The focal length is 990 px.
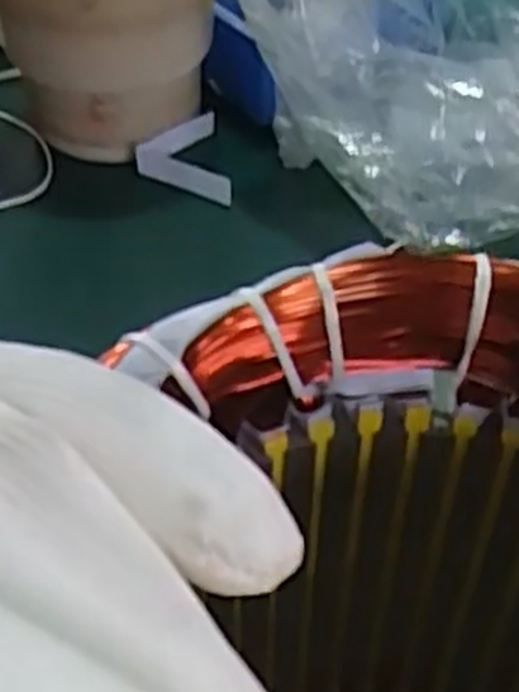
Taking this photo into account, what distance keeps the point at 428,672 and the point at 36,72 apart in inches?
14.52

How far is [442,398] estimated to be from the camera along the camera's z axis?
0.613ft

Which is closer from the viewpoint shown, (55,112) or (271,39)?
(271,39)

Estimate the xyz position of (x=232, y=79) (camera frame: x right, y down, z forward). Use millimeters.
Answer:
(-16, -157, 595)

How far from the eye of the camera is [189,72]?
19.93 inches

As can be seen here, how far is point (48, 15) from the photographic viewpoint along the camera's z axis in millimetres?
461

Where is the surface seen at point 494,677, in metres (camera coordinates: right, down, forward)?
(0.053, 0.074, 0.218)

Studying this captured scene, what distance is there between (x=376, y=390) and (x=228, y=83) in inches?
17.62

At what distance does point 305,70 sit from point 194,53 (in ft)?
0.208

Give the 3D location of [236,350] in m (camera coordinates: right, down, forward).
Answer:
(-0.004, 0.001, 0.163)

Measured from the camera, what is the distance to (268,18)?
18.72 inches

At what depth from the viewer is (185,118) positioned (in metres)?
0.533

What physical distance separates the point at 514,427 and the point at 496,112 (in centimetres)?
30.5

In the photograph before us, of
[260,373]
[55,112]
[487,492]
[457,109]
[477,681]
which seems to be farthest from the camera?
[55,112]

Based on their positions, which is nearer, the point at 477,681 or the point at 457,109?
the point at 477,681

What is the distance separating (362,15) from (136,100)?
12.0cm

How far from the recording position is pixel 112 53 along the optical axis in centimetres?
48.1

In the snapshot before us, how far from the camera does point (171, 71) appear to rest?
49.8 cm

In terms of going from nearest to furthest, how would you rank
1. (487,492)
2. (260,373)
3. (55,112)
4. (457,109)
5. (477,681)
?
(260,373) < (487,492) < (477,681) < (457,109) < (55,112)

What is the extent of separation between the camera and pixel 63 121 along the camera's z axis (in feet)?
1.754

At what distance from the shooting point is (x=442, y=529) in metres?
0.204

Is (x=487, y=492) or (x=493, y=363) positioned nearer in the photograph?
(x=493, y=363)

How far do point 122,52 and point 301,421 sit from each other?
1.127 ft
